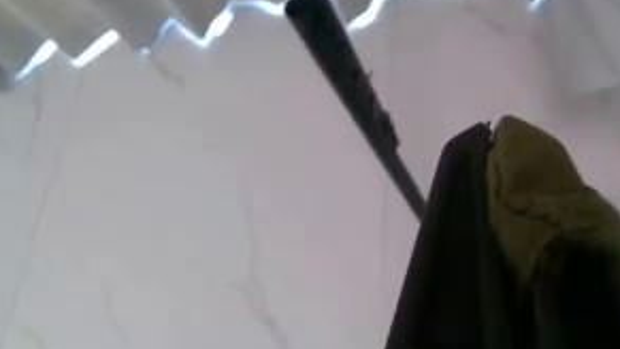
Q1. What is the distance between the camera and the spot at pixel (376,32)?
Options: 158 cm | 96 cm
A1. 158 cm

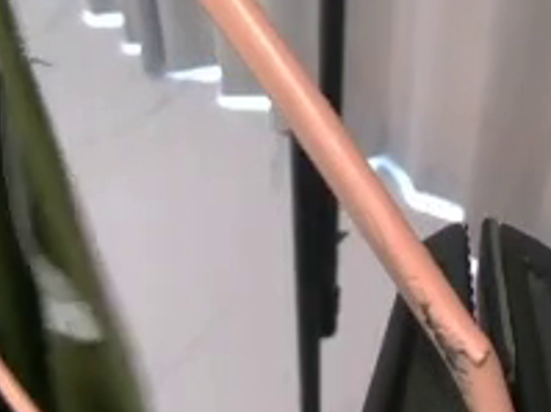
Q2. What is the distance between the camera and the spot at pixel (142,117)?
Options: 650 cm | 443 cm | 302 cm | 206 cm
A2. 206 cm

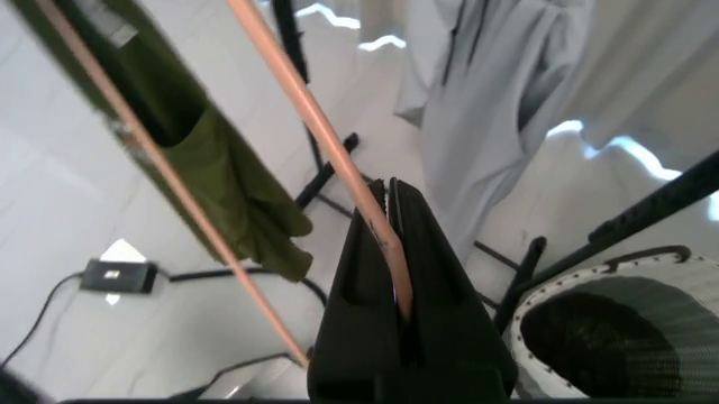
Q3. What is the distance between the camera and the spot at pixel (293,323)?
Options: 63 cm | 108 cm
A3. 108 cm

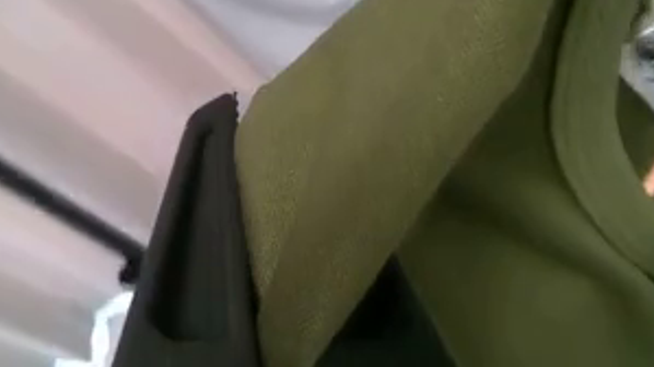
Q4. What is the distance between the camera and the spot at pixel (272,7)?
Options: 65 cm | 128 cm
A4. 65 cm

